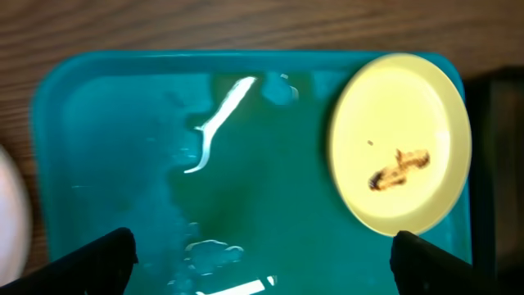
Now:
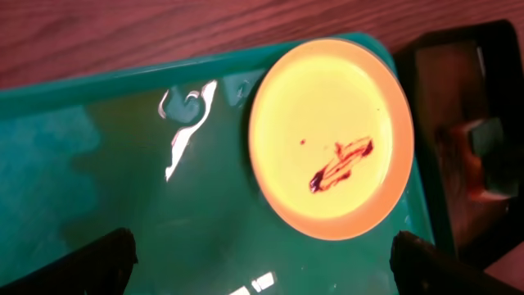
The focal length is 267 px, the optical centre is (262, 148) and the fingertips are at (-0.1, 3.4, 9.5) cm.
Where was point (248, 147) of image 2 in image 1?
[326, 137]
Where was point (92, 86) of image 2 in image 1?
[218, 59]
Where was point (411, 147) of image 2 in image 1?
[466, 165]
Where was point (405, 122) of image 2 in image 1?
[465, 142]
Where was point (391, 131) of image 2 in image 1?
[449, 147]
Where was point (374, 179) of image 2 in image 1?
[426, 190]
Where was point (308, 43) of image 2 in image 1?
[390, 55]
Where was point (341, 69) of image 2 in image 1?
[413, 83]
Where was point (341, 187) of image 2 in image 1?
[395, 190]
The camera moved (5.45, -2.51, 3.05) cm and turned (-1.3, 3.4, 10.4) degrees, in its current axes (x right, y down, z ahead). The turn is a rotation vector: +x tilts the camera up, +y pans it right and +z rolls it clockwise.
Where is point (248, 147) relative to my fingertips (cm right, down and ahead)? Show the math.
Same point in image 1: (326, 137)
Lens distortion: small
With the camera's turn undone = (326, 137) rotated by (1.3, -3.4, -10.4) degrees = (306, 121)
Disparity in x = 306 - 248 = 58 px
Pixels from centre = 306 - 262 = 44 px
Depth = (focal length * move right - pixels from centre * move ahead) / disparity = (267 * 5.45 - 44 * 3.05) / 58 = (1455.15 - 134.2) / 58 = 1320.95 / 58 = 22.8 cm
Right of the camera = (x - centre x) * depth / focal length = (248 - 262) * 22.8 / 267 = -1.2 cm
Down from the camera = (y - centre y) * depth / focal length = (147 - 148) * 22.8 / 267 = -0.1 cm
Offset = (right, down, depth) - fingertips = (-1.2, -0.1, 22.8) - (-0.1, 3.4, 9.5) = (-1.1, -3.5, 13.3) cm
Between the fingers? no
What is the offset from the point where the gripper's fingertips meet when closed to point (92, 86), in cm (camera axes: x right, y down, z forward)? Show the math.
Same point in image 1: (218, 59)
Lens distortion: small
With the camera's turn undone = (218, 59) rotated by (1.3, -3.4, -10.4) degrees = (185, 62)
Disparity in x = 185 - 92 = 93 px
Pixels from centre = 185 - 262 = -77 px
Depth = (focal length * move right - pixels from centre * move ahead) / disparity = (267 * 5.45 - (-77) * 3.05) / 93 = (1455.15 - (-234.85)) / 93 = 1690 / 93 = 18.2 cm
Right of the camera ≈ -11.7 cm
Down from the camera ≈ -4.3 cm
Offset = (right, down, depth) - fingertips = (-11.7, -4.3, 18.2) - (-0.1, 3.4, 9.5) = (-11.6, -7.7, 8.7) cm
Between the fingers? no
